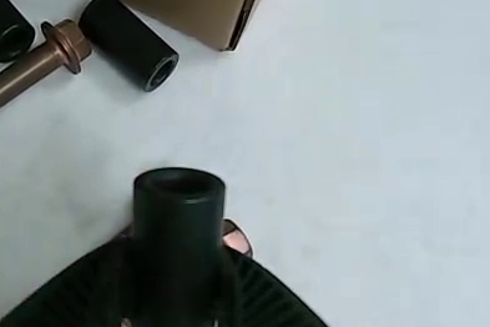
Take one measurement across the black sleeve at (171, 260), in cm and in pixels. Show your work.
Actual span ≈ 2.0 cm
Edge pixels: (138, 260), (223, 262)
Apparent span = √((223 - 138)² + (262 - 260)²) = 85 px
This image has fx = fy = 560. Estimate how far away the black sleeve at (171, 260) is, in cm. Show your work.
Distance = focal length × actual span / apparent span = 560 × 2.0 / 85 = 13.2 cm
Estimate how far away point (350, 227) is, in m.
0.195
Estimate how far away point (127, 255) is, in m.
0.134
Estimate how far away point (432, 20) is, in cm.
22.7
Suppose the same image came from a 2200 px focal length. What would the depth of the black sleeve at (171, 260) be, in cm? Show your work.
Distance = focal length × actual span / apparent span = 2200 × 2.0 / 85 = 51.8 cm
